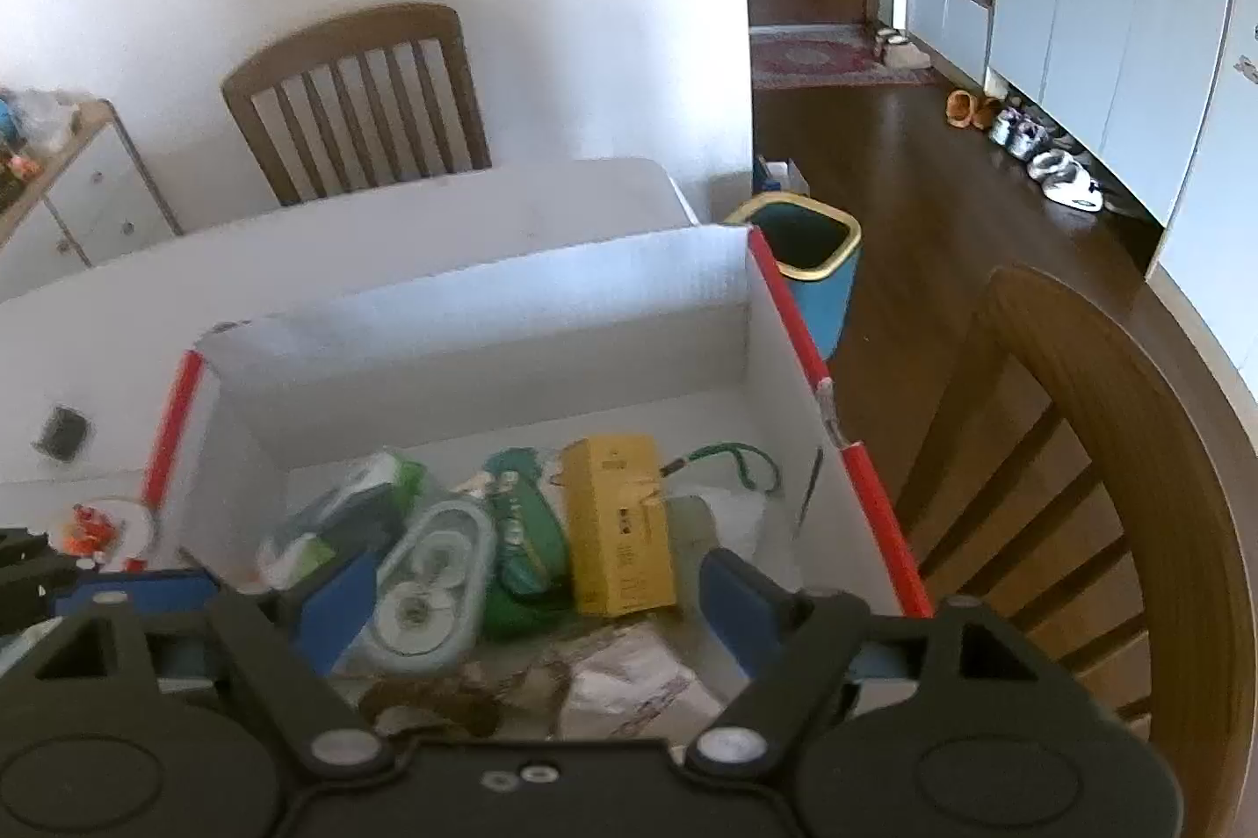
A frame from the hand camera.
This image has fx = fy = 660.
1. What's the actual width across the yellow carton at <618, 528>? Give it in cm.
About 4.0 centimeters.
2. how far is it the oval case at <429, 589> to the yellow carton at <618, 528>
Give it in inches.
About 3.2 inches.
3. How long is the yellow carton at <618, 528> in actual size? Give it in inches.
About 2.8 inches.
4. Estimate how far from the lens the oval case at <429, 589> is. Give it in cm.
About 26.0 centimeters.
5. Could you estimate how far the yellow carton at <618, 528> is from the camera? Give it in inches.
About 9.7 inches.
